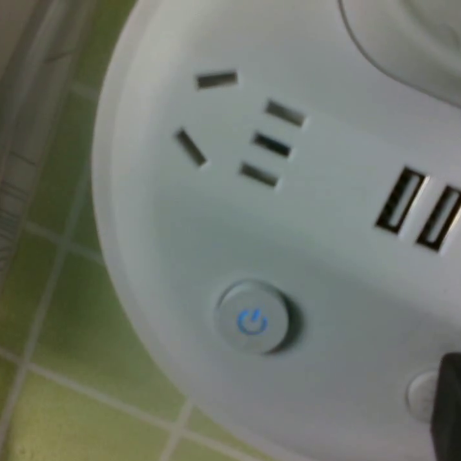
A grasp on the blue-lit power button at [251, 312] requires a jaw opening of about 1.5 centimeters.
